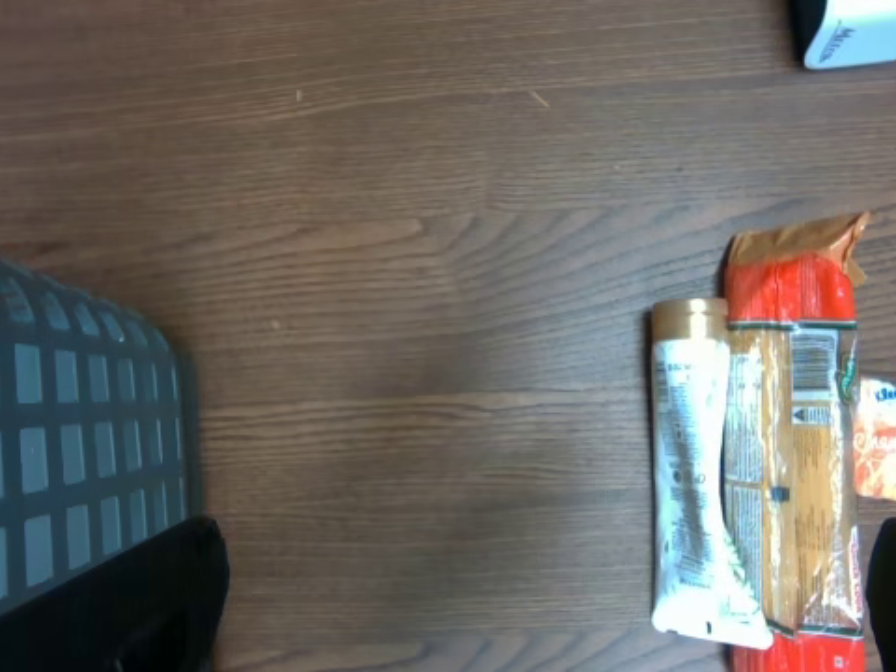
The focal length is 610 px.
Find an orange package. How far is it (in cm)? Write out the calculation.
Location: (895, 404)
Edge pixels: (883, 496), (895, 385)
Size in pixels = sqrt((895 - 883)^2 + (496 - 385)^2) = 112 px
Actual size: about 7.1 cm
Distance from the camera = focal length * actual size / size in pixels = 610 * 7.1 / 112 = 38.7 cm
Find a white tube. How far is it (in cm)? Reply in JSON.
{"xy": [708, 607], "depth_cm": 36.1}
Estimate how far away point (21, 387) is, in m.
0.24
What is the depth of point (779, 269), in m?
0.37
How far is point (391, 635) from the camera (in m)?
0.40
